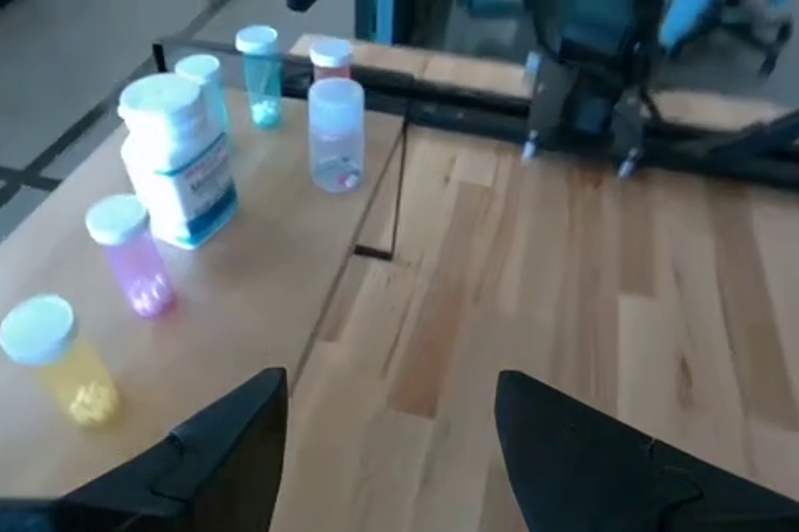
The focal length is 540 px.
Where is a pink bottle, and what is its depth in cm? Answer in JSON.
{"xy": [115, 221], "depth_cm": 23.4}
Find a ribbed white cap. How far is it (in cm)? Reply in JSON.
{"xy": [38, 328], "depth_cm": 19.7}
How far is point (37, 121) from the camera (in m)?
2.084
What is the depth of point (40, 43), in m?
2.479
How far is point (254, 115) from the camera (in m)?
0.383
